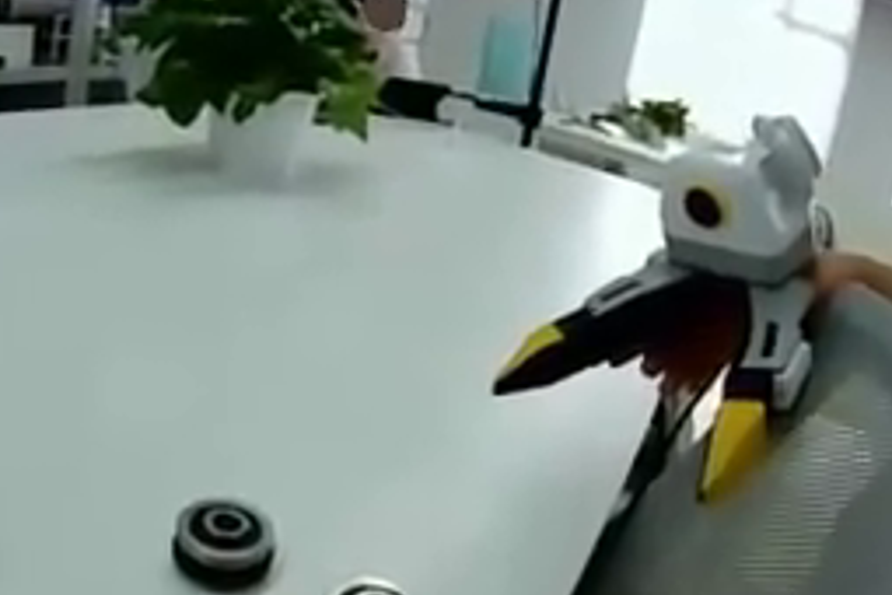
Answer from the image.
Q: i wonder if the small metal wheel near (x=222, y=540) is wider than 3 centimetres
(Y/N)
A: Y
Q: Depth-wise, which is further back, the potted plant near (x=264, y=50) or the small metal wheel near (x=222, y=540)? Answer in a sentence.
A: In terms of distance to the camera, between the potted plant near (x=264, y=50) and the small metal wheel near (x=222, y=540) the larger belongs to the potted plant.
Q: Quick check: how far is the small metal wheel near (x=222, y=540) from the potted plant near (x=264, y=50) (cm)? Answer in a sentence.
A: The small metal wheel near (x=222, y=540) and the potted plant near (x=264, y=50) are 75.3 centimetres apart.
